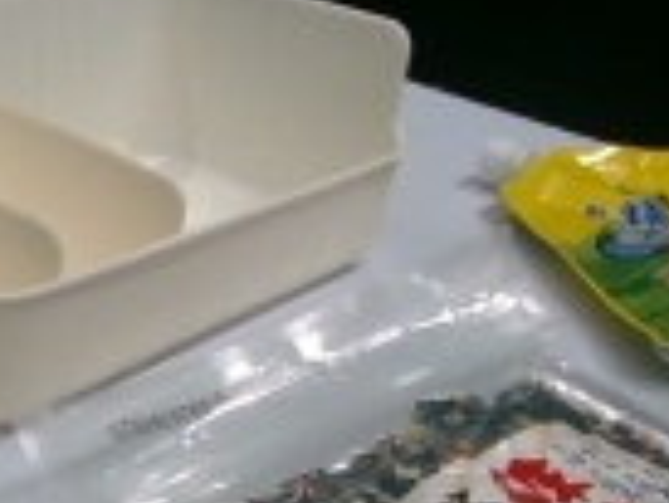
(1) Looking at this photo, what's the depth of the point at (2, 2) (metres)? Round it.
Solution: 0.41 metres, roughly.
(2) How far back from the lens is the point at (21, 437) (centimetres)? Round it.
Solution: I'd say 30 centimetres.
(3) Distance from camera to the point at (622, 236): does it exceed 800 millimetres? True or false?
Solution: false
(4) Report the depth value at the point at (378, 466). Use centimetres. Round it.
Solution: 29 centimetres.
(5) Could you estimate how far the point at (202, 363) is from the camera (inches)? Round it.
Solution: 14 inches.
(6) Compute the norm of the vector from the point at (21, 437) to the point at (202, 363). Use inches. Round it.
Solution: Approximately 3 inches.
